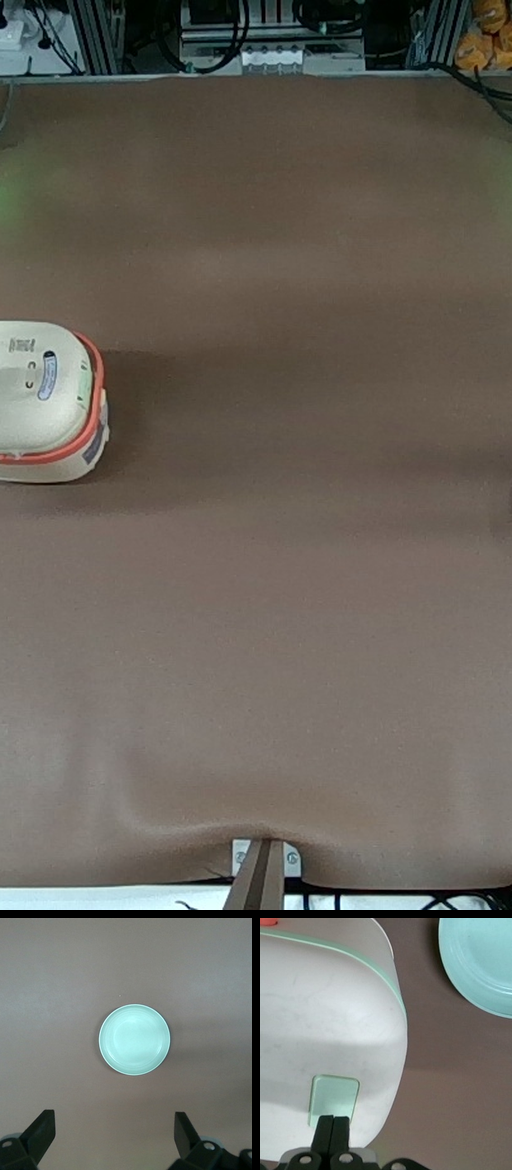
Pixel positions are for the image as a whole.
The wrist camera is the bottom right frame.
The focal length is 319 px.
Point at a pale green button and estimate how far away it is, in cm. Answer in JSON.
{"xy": [335, 1094], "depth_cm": 17.9}
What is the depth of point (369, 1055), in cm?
16.8
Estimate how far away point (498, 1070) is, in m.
0.39
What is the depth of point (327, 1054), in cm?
16.6
